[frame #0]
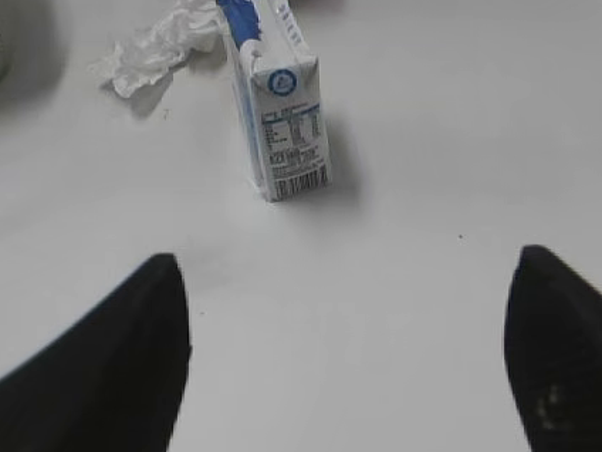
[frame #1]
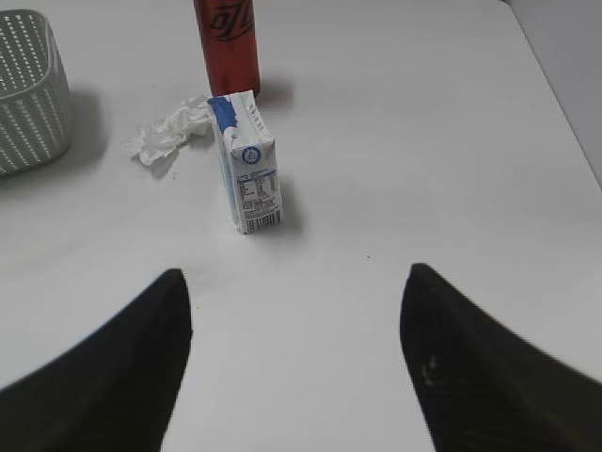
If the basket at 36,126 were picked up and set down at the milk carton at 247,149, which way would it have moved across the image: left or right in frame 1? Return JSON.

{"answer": "right"}

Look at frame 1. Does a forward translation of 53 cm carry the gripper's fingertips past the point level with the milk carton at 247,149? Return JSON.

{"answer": true}

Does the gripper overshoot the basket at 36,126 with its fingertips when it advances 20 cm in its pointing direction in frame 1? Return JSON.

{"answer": false}

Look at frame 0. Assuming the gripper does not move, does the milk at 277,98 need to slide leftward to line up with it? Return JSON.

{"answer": false}

